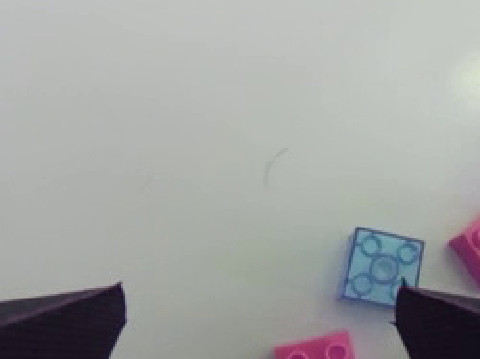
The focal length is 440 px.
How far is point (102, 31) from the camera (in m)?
0.248
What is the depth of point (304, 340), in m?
0.169
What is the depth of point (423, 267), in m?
0.189
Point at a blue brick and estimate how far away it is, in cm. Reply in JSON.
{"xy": [384, 254], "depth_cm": 17.4}
